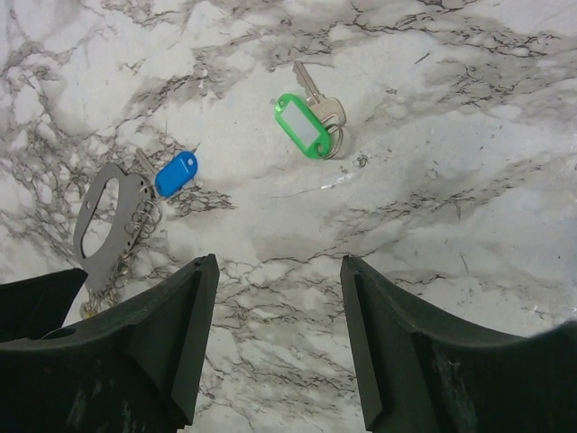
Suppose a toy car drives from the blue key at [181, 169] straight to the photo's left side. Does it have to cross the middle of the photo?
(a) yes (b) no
b

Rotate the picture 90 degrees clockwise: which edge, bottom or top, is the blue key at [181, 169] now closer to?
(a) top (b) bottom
a

